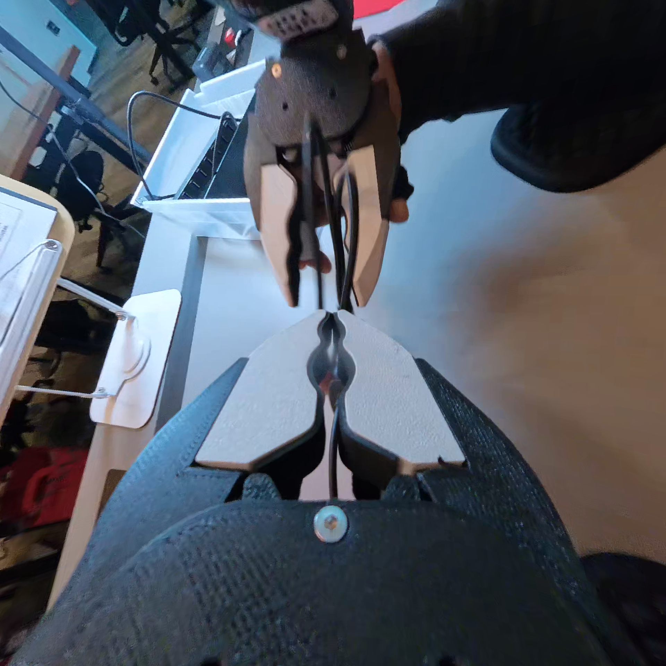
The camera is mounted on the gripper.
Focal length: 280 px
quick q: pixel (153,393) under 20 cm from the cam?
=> no
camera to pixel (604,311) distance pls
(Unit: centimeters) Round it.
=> 22 cm
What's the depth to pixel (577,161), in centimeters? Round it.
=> 24 cm
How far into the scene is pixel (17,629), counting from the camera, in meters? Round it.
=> 1.34 m
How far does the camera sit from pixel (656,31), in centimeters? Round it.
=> 21 cm
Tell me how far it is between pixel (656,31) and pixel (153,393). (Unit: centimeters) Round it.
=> 64 cm
